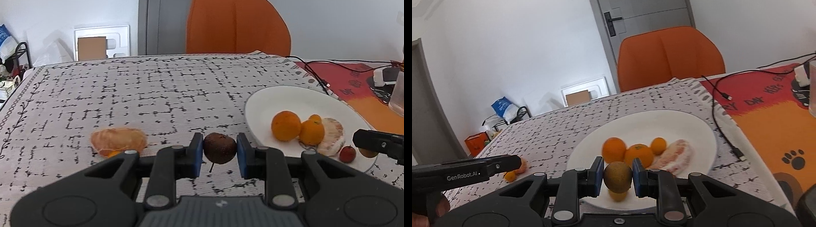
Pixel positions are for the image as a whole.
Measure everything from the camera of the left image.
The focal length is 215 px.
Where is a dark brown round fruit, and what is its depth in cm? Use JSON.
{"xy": [219, 148], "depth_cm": 12.9}
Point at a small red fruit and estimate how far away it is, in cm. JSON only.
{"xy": [347, 154], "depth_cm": 24.7}
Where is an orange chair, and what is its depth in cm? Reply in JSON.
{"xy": [237, 24], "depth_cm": 84.9}
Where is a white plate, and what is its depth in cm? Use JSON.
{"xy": [295, 96], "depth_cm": 35.3}
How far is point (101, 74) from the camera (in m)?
0.385
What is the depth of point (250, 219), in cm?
5.2
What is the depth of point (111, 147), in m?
0.210
